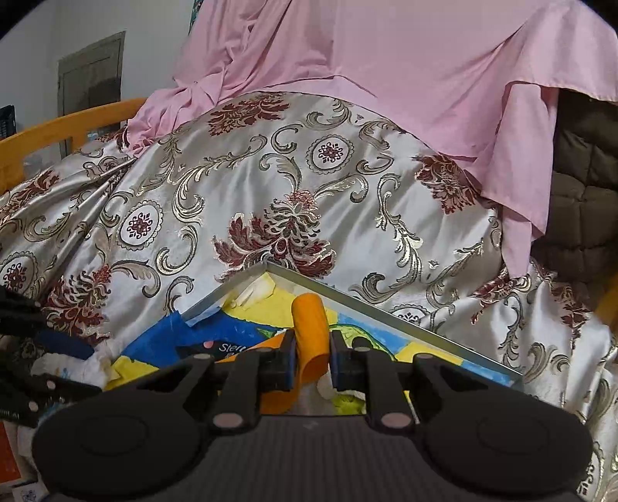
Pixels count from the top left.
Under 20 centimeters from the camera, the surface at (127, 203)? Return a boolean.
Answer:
false
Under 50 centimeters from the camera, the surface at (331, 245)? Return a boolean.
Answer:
true
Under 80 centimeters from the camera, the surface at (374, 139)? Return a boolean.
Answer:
true
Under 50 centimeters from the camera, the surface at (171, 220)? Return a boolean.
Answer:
true
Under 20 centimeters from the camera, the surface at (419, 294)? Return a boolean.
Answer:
false
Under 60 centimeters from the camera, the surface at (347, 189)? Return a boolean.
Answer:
true
